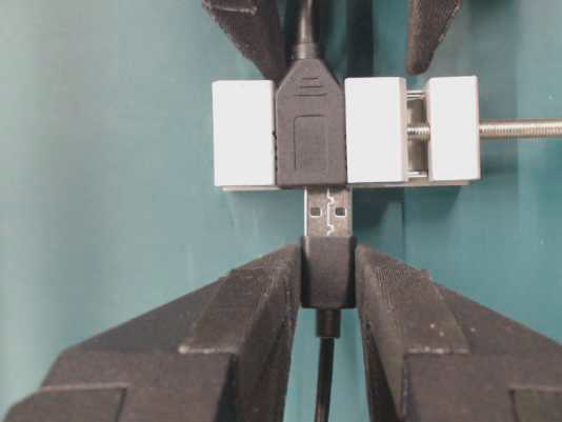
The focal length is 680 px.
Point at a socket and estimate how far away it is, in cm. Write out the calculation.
Pixel: (310, 131)
Endpoints: (276, 93), (341, 93)
Apparent size = 341 − 276 = 65 px
Physical size ≈ 1.3 cm
Distance from the camera = focal length × physical size / apparent size = 680 × 1.3 / 65 = 13.6 cm
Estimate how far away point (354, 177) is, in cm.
15.2
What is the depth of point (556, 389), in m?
0.08
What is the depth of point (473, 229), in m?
0.17
